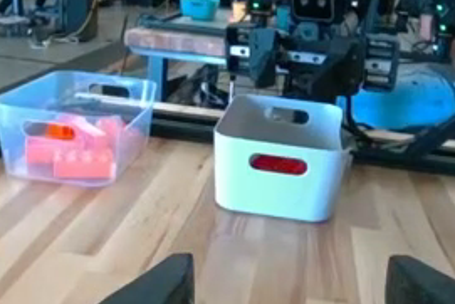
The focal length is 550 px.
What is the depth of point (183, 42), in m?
1.749
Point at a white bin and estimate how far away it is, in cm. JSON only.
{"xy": [282, 157], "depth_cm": 53.8}
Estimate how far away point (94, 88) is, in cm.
75.4
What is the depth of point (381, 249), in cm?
52.2
